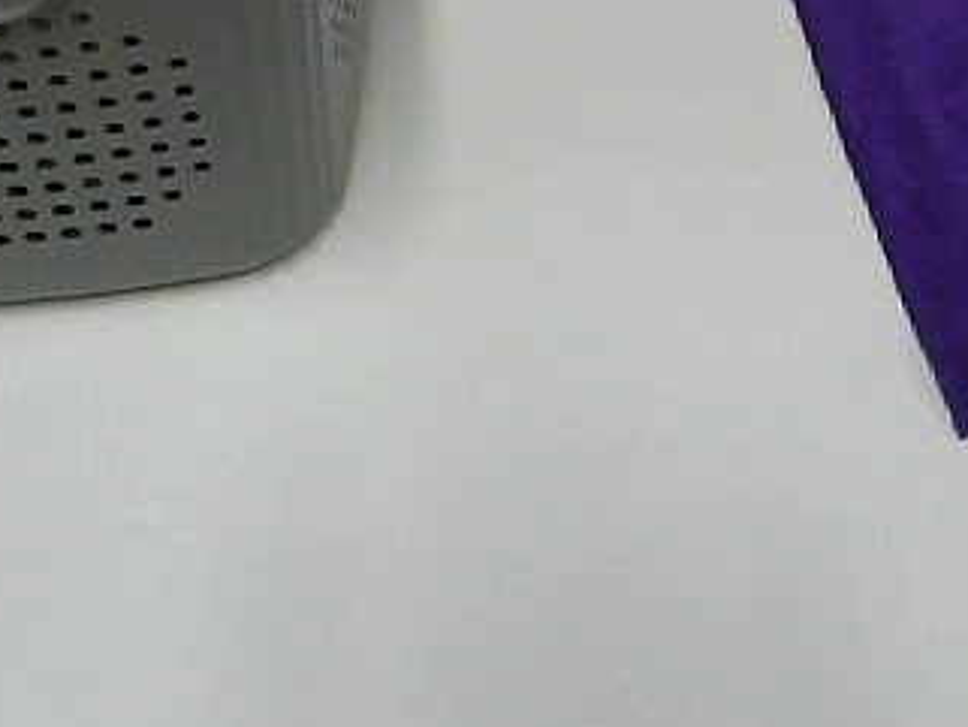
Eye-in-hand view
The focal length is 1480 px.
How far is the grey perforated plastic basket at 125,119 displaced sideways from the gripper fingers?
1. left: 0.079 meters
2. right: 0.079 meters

1.

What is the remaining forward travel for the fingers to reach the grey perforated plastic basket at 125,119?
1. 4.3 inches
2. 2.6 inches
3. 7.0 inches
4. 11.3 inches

4.

